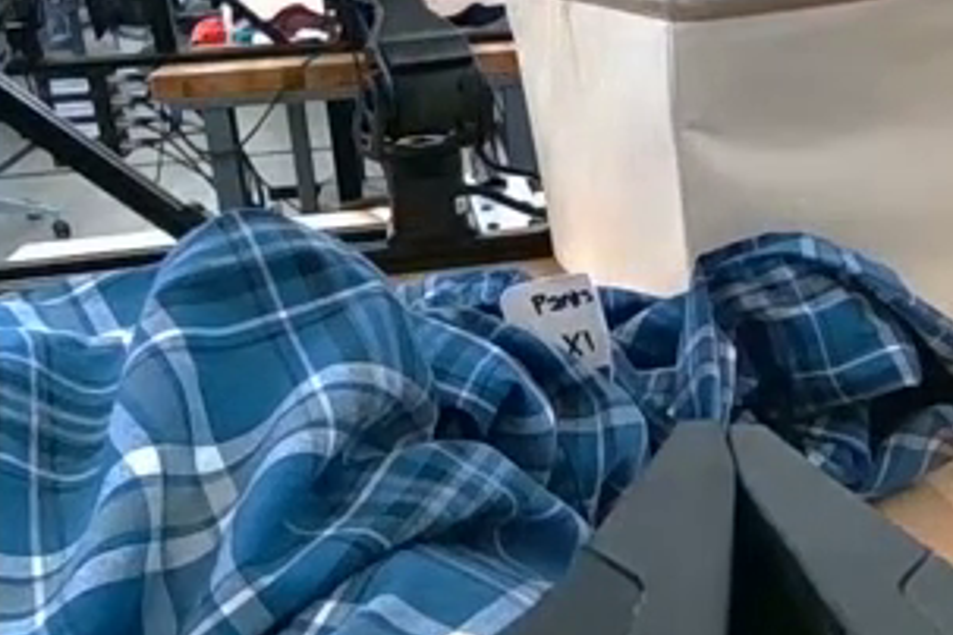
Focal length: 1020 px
Width across the small white tag at (551,309), please. Use cm. Tell me briefly.
Answer:
The small white tag at (551,309) measures 3.6 cm across.
Which has the larger depth value, the small white tag at (551,309) or the plaid shirt? Answer in a sentence.
Answer:
In terms of distance to the camera, between the small white tag at (551,309) and the plaid shirt the larger belongs to the small white tag.
